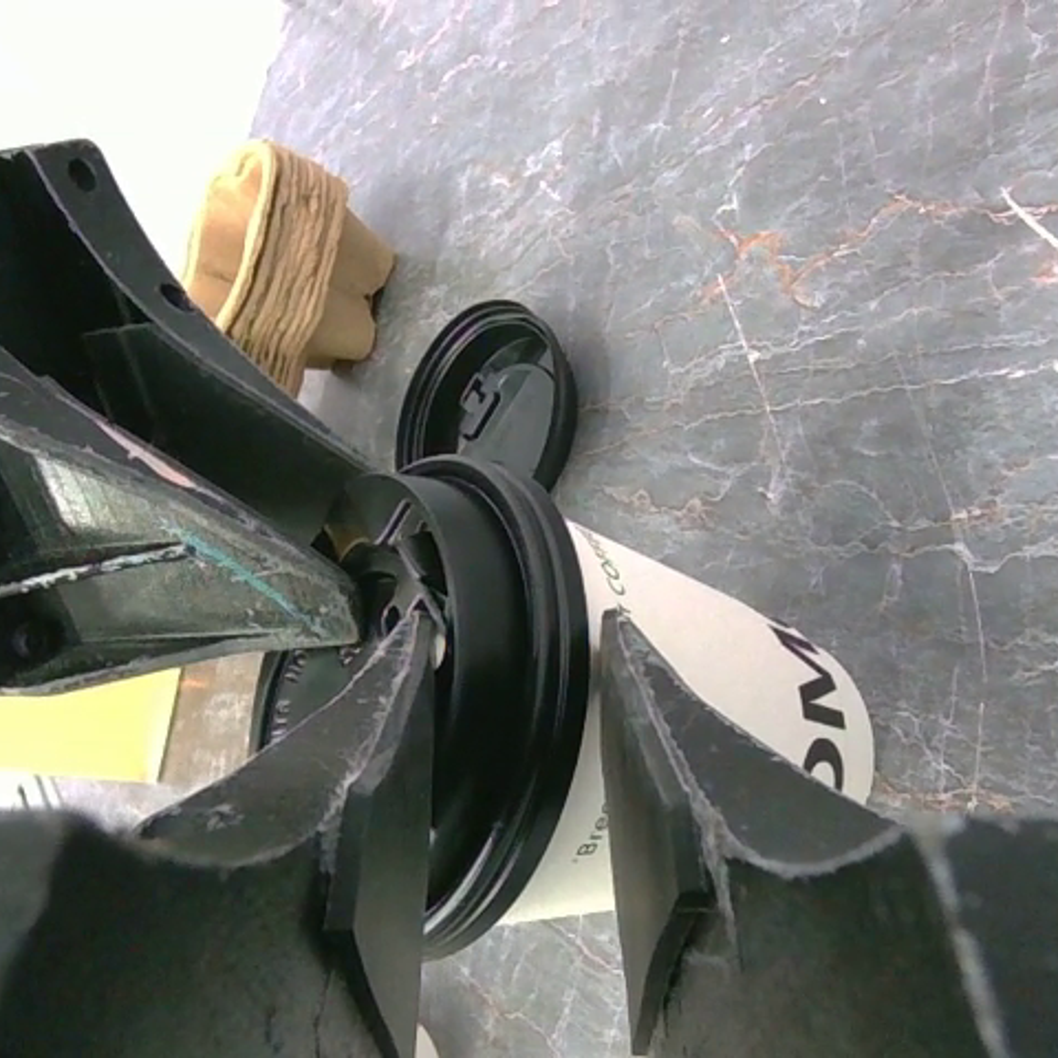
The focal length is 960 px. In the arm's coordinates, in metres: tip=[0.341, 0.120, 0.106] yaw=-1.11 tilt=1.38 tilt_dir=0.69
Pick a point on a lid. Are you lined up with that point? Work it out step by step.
Lid: at (490, 402)
Going straight down, the gripper lands at: (525, 639)
Gap right in the picture: about -0.141 m
Gap up in the picture: about 0.141 m
Picture right, in the arm's axes = (cos(yaw), sin(yaw)) = (cos(-1.11), sin(-1.11)) = (0.445, -0.896)
Picture up, in the arm's axes = (-sin(yaw), cos(yaw)) = (0.896, 0.445)
Move = gap right * picture right + gap up * picture up = -0.141 * (0.445, -0.896) + 0.141 * (0.896, 0.445) = (0.064, 0.189) m
Goal = tip + move = (0.341, 0.120) + (0.064, 0.189) = (0.405, 0.309) m
Distance to move = sqrt(0.064^2 + 0.189^2) = 0.200 m
Lined up (within 0.02 m)? 0.200 >= 0.02, so no
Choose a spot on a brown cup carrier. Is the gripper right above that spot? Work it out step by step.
Brown cup carrier: at (289, 263)
Going straight down, the gripper lands at: (525, 639)
Gap right in the picture: about -0.231 m
Gap up in the picture: about 0.235 m
Picture right, in the arm's axes = (cos(yaw), sin(yaw)) = (cos(-1.11), sin(-1.11)) = (0.445, -0.896)
Picture up, in the arm's axes = (-sin(yaw), cos(yaw)) = (0.896, 0.445)
Move = gap right * picture right + gap up * picture up = -0.231 * (0.445, -0.896) + 0.235 * (0.896, 0.445) = (0.108, 0.312) m
Goal = tip + move = (0.341, 0.120) + (0.108, 0.312) = (0.449, 0.432) m
Distance to move = sqrt(0.108^2 + 0.312^2) = 0.330 m
Lined up (within 0.02 m)? 0.330 >= 0.02, so no
